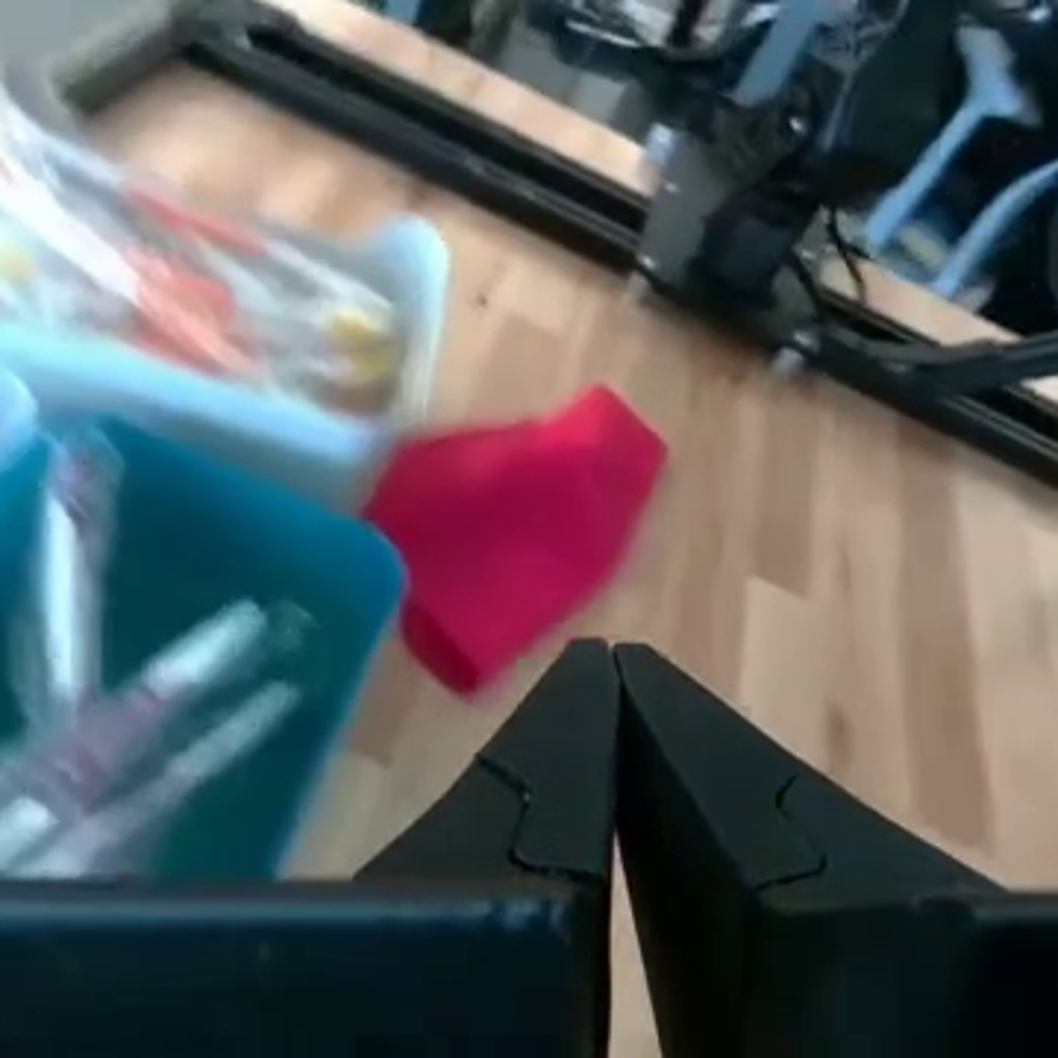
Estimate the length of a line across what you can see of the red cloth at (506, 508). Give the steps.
Actual size ≈ 9.8 cm
Edge pixels: (446, 435), (584, 603)
Size in the image = √((584 − 446)² + (603 − 435)²) = 217 px
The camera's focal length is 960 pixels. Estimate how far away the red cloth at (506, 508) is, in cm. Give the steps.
Distance = focal length × actual size ÷ size in the image = 960 × 9.8 ÷ 217 = 43.4 cm
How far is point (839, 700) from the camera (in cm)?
44.7
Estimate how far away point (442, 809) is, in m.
0.068
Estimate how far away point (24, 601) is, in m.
0.279
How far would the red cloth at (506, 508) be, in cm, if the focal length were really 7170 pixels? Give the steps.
Distance = focal length × actual size ÷ size in the image = 7170 × 9.8 ÷ 217 = 323.8 cm
